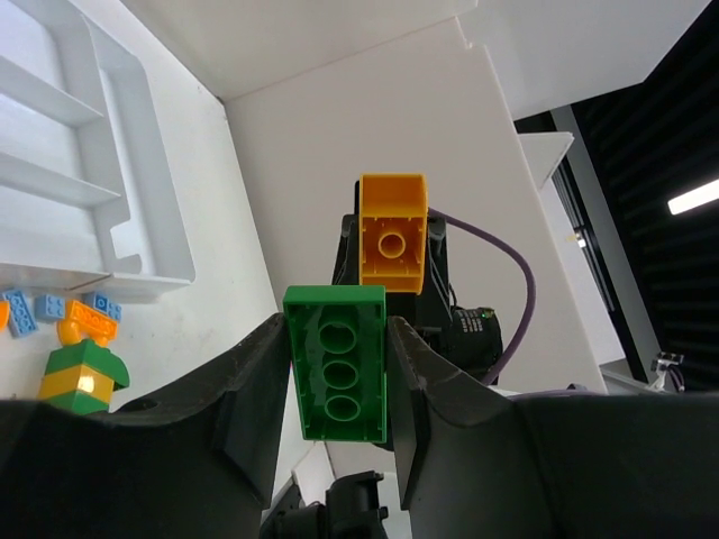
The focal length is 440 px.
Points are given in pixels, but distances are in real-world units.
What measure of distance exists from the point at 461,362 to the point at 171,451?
1.138 feet

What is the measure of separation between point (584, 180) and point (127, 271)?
400.6cm

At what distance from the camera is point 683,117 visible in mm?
2662

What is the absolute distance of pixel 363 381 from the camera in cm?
15.5

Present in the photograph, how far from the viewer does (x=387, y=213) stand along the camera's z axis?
8.17 inches

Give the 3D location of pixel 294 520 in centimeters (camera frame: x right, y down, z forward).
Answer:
(-8.3, 30.4, 54.1)

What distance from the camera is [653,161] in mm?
3041

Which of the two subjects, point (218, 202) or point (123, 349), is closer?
point (123, 349)

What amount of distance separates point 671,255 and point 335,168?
321.5cm

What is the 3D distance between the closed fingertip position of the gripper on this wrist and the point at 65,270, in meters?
0.248

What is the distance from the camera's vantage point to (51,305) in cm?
31.4

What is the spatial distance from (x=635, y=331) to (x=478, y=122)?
345.1 centimetres

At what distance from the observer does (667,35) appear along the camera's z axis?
1214 mm

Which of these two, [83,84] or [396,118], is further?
[396,118]

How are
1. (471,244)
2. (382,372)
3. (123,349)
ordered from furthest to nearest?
(471,244) > (123,349) > (382,372)

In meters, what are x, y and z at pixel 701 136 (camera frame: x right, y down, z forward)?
(2.012, -0.824, 2.572)

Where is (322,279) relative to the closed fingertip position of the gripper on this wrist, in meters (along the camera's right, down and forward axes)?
(-0.071, -0.009, 0.724)

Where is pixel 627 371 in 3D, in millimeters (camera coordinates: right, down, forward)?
(2175, 781, 3561)

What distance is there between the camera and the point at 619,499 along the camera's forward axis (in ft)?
0.097

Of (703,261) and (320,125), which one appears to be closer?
(320,125)

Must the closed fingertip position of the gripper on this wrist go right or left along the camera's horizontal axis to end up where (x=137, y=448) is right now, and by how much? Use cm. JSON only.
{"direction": "left", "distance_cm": 1.8}

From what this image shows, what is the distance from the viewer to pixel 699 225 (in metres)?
2.787

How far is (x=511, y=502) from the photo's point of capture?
4.2 cm

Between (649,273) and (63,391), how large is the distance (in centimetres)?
403.3

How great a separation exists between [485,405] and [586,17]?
1248mm

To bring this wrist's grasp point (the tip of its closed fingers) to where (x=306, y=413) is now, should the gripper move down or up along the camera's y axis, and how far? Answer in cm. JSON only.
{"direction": "down", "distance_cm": 3.5}

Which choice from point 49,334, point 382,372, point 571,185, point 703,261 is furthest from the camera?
point 571,185
